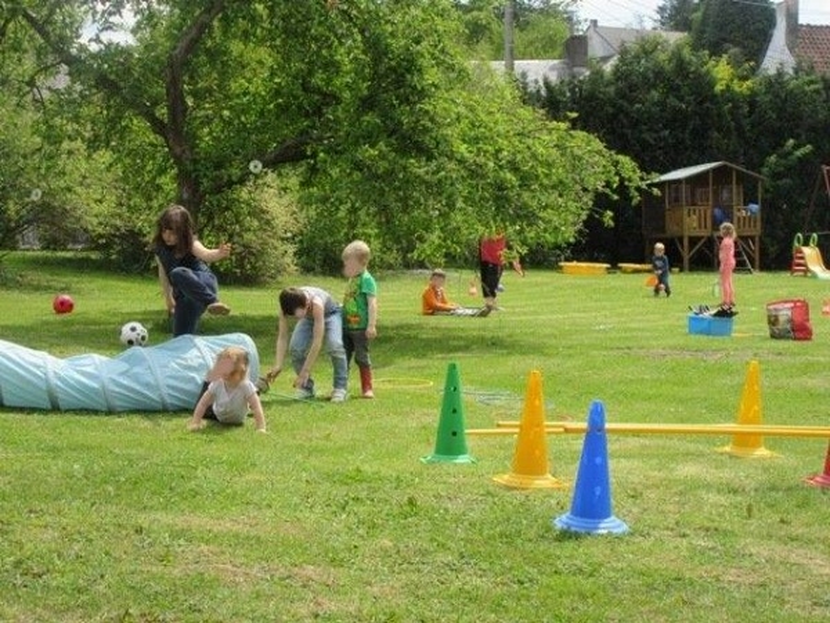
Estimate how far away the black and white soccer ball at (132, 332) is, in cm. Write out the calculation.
Edge pixels: (119, 334), (148, 333)
Physical size: about 28.5 cm
Apparent size = sqrt((148 - 119)^2 + (334 - 333)^2) = 29 px
Focal length: about 1320 px
Depth = focal length * physical size / apparent size = 1320 * 28.5 / 29 = 1297.2 cm
